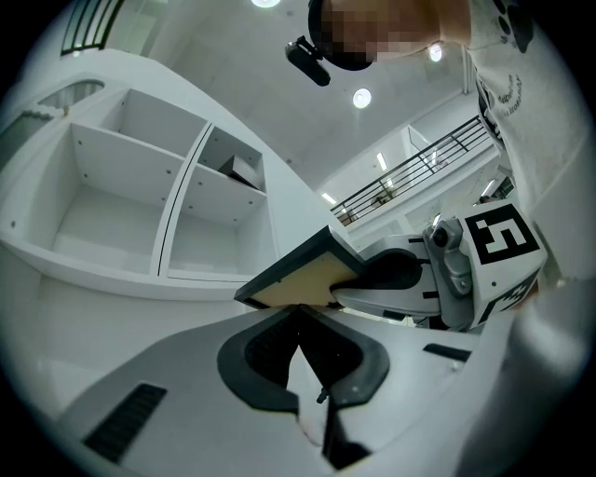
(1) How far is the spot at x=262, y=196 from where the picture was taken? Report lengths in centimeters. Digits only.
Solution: 48.7
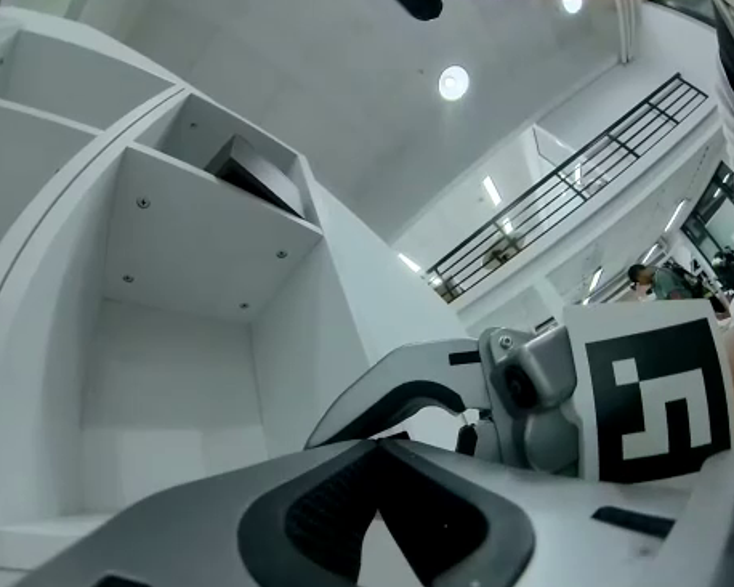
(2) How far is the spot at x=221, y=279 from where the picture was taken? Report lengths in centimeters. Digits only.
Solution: 34.2
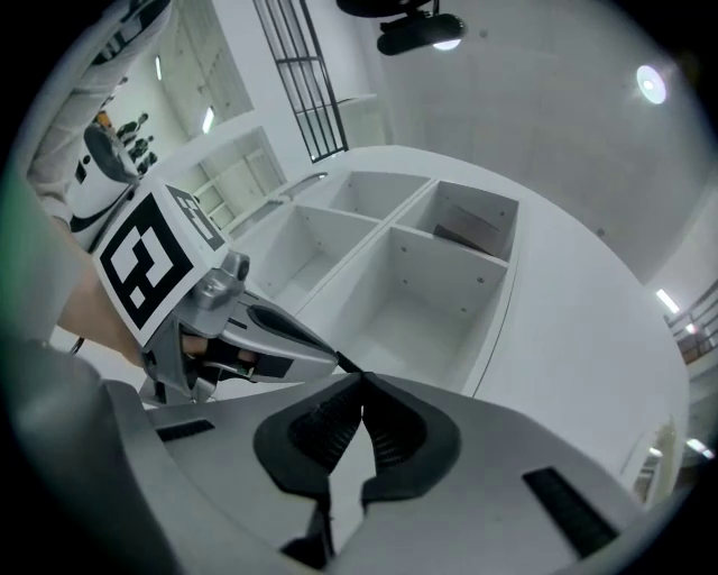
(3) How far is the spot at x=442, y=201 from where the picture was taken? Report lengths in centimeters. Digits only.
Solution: 52.6
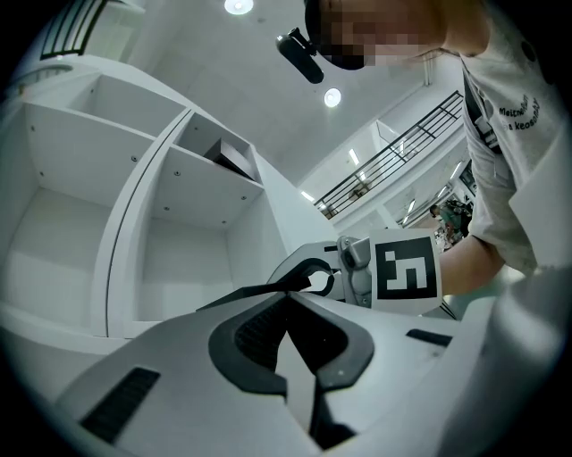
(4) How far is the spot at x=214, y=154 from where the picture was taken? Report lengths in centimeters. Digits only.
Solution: 28.2
